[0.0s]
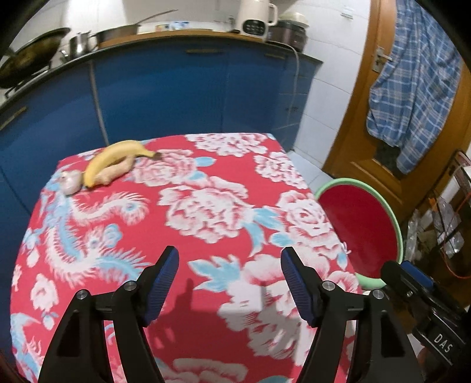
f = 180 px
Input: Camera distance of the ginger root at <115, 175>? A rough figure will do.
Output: 27 centimetres
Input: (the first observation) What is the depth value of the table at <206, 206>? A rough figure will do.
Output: 26 centimetres
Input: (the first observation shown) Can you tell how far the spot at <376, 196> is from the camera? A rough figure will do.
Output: 33 centimetres
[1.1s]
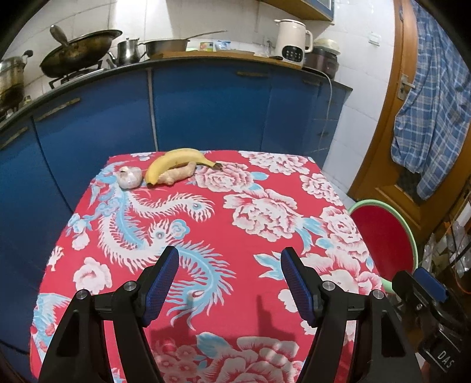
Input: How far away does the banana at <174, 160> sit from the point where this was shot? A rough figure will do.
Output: 37 centimetres
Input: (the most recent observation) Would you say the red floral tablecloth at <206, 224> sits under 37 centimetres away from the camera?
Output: yes
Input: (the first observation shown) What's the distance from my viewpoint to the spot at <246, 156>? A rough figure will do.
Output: 35 centimetres
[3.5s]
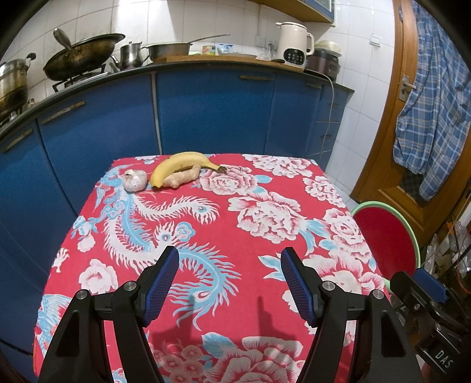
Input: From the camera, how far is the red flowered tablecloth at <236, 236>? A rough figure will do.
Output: 27 centimetres
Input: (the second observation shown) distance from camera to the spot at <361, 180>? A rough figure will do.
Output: 109 centimetres
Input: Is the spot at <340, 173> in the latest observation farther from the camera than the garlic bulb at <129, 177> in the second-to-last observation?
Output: yes
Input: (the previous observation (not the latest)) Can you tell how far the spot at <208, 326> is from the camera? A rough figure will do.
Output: 17 centimetres
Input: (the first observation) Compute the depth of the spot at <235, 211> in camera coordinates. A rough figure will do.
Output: 26 centimetres
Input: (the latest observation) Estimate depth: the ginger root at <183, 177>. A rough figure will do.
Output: 35 centimetres
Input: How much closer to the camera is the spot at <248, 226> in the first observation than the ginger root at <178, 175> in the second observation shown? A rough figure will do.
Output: 10 centimetres
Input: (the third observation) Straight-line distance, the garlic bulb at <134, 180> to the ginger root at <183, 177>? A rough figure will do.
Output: 10 centimetres
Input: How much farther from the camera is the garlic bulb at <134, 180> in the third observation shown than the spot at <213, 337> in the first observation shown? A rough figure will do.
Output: 17 centimetres
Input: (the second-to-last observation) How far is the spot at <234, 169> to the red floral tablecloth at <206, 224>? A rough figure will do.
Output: 17 centimetres
